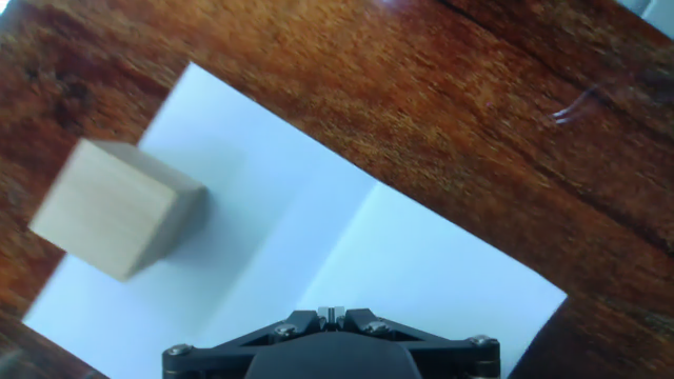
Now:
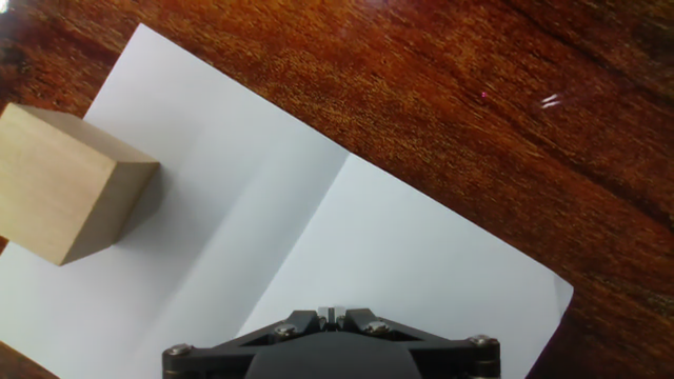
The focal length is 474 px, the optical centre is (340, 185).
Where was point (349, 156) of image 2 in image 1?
[376, 184]
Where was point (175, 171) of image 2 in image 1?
[219, 194]
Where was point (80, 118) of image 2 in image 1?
[135, 147]
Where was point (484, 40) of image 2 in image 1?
[502, 82]
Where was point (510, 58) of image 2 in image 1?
[524, 98]
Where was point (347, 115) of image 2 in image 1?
[375, 147]
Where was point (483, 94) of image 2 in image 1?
[500, 130]
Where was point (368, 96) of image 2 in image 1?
[394, 130]
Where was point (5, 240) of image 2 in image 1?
[64, 252]
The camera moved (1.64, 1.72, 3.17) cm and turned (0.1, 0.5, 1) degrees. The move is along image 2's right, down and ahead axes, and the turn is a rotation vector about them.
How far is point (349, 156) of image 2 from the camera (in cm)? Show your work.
Match in image 1: (376, 184)
Lens distortion: small
With the camera's turn undone = (376, 184) rotated by (-0.1, -0.5, -1) degrees = (372, 184)
Parallax in y = 184 - 156 = 28 px
Pixels from centre = 184 - 185 = -1 px
Depth = (focal length × move down - pixels from centre × move ahead) / parallax = (474 × 1.72 - (-1) × 3.17) / 28 = (815.28 - (-3.17)) / 28 = 818.45 / 28 = 29.2 cm
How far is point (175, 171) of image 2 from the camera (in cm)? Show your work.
Match in image 1: (219, 194)
Lens distortion: small
With the camera's turn undone = (219, 194) rotated by (-0.1, -0.5, -1) degrees = (215, 197)
Parallax in x = 215 - 175 = 40 px
Pixels from centre = 215 - 340 = -125 px
Depth = (focal length × move right - pixels from centre × move ahead) / parallax = (474 × 1.64 - (-125) × 3.17) / 40 = (777.36 - (-396.25)) / 40 = 1173.61 / 40 = 29.3 cm
